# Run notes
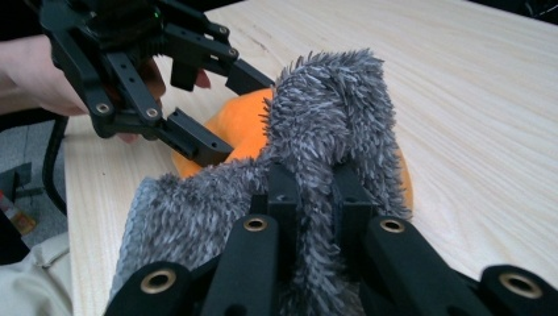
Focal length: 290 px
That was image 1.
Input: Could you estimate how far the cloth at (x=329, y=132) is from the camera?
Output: 0.090m
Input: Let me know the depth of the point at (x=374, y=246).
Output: 0.064m
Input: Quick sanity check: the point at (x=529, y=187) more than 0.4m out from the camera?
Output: no
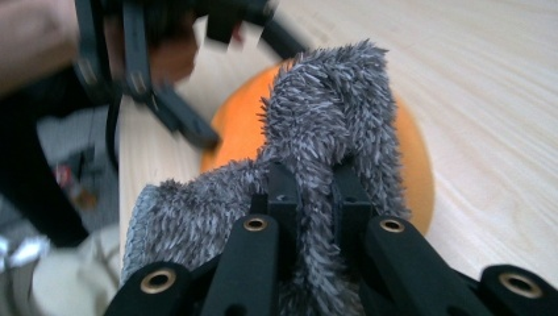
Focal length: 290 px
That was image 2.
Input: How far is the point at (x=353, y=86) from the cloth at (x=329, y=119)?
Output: 0.013m
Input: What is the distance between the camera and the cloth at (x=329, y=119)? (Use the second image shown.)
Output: 0.088m
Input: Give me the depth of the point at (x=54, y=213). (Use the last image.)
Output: 0.404m
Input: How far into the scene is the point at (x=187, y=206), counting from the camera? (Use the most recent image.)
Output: 0.090m
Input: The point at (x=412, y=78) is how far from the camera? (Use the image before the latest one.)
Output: 0.321m
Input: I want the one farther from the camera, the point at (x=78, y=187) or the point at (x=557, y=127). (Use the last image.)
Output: the point at (x=78, y=187)
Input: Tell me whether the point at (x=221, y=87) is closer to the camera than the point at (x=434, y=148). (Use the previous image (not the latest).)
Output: no
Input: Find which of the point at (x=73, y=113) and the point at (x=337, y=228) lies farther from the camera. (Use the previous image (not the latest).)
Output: the point at (x=73, y=113)
